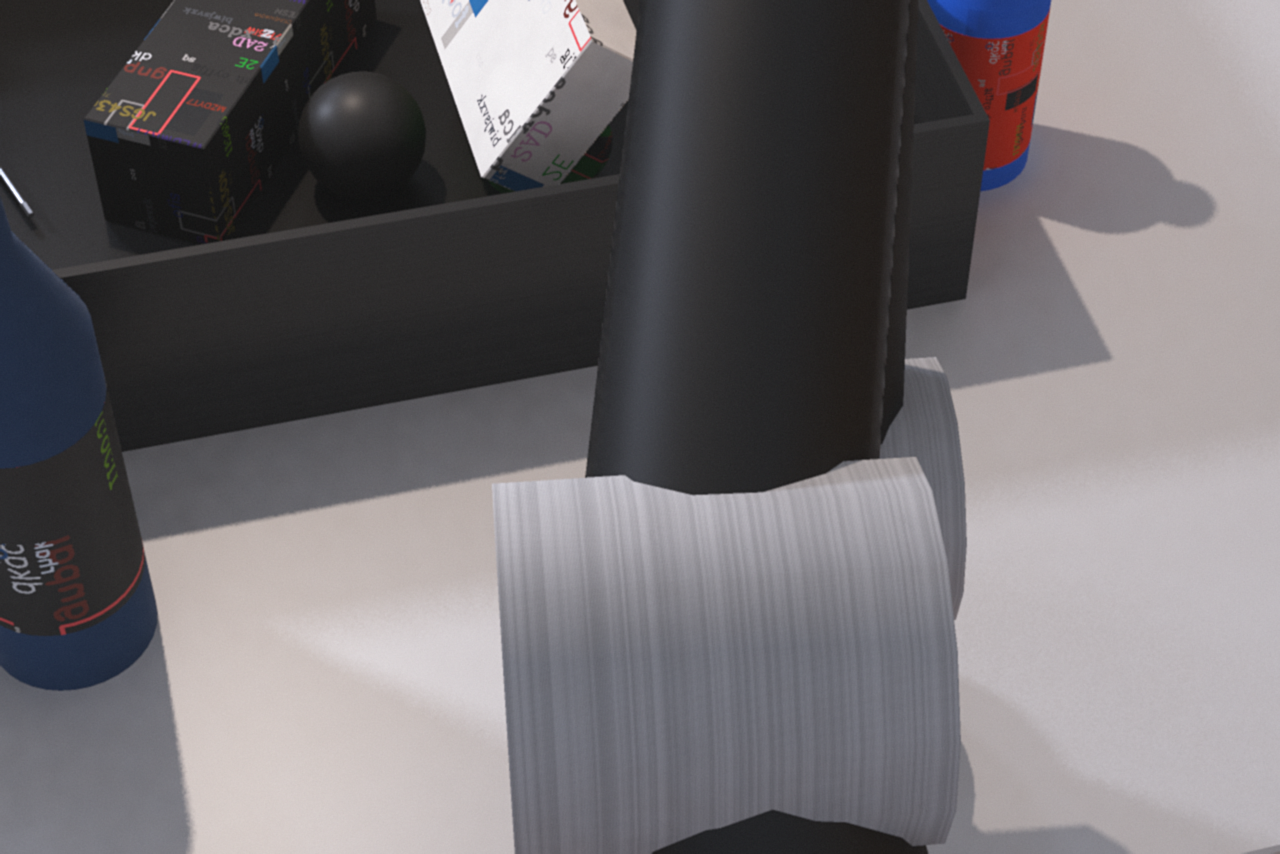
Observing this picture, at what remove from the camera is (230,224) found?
1.31 meters

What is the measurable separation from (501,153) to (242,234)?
0.19m

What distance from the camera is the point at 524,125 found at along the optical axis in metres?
1.19

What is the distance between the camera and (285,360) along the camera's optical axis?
1.20m

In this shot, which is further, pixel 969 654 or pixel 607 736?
pixel 969 654

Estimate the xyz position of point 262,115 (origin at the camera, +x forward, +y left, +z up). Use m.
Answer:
(1.315, 0.198, 0.163)

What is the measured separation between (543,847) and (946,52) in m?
0.69

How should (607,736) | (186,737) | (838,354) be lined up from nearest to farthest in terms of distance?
(607,736)
(838,354)
(186,737)

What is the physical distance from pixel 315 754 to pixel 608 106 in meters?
0.34

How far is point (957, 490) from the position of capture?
92.9 centimetres

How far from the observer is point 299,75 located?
4.426ft

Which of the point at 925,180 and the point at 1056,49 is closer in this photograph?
the point at 925,180

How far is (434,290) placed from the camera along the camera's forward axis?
1.19 meters

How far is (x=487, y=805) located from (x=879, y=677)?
19.19 inches

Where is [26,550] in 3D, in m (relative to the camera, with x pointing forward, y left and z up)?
(1.049, 0.256, -0.052)

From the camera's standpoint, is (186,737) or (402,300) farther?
(402,300)

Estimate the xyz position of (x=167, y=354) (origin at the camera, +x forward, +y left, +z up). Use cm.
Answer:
(117.8, 22.1, 3.4)

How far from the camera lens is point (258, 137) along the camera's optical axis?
1.32m

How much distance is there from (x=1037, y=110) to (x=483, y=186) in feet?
1.02

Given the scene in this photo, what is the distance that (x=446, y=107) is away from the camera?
138.5 centimetres

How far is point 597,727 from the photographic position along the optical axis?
2.026 feet

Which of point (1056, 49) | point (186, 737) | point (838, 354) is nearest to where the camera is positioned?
point (838, 354)

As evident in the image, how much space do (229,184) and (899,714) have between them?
0.76 m
